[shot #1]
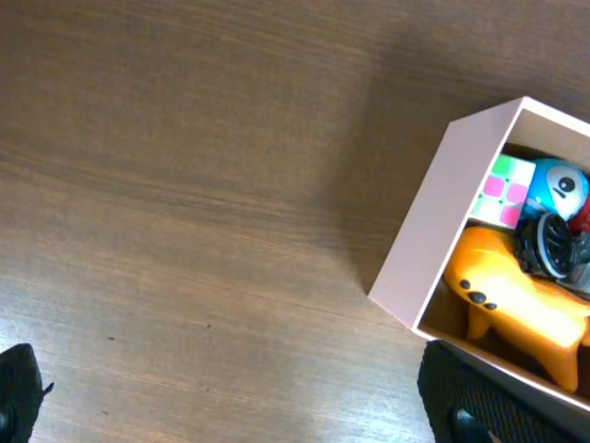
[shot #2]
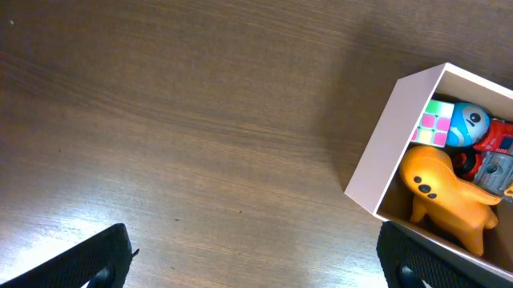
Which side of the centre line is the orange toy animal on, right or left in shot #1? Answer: Right
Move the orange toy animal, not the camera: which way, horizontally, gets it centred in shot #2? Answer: Left
